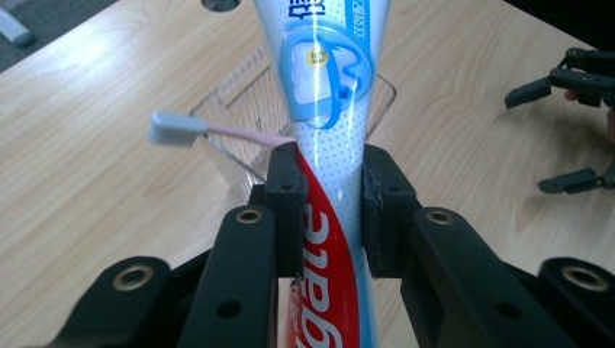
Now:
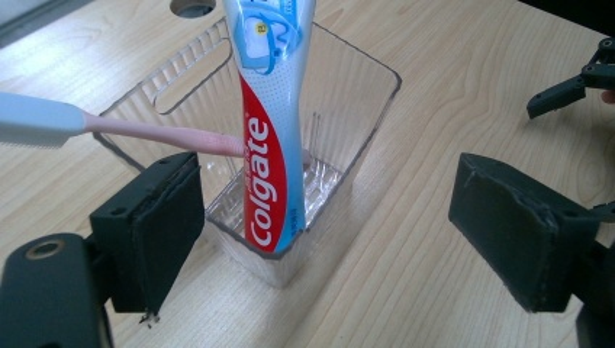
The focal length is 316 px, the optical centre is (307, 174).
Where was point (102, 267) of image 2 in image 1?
on the gripper
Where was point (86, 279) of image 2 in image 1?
on the gripper
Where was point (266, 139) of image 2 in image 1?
hidden
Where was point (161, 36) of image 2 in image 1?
[195, 29]
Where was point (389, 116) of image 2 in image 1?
[389, 109]
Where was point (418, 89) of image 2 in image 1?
[415, 85]
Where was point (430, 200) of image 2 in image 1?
[417, 180]
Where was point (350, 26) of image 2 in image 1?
hidden
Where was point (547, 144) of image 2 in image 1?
[516, 137]
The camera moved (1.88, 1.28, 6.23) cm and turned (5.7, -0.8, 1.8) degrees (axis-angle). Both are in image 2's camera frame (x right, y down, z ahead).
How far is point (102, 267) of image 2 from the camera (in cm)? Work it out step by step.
Match in image 1: it moves with the camera, so can't triangulate
Depth ≈ 6.6 cm
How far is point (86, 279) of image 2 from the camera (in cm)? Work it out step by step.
Match in image 1: it moves with the camera, so can't triangulate
Depth ≈ 5.7 cm
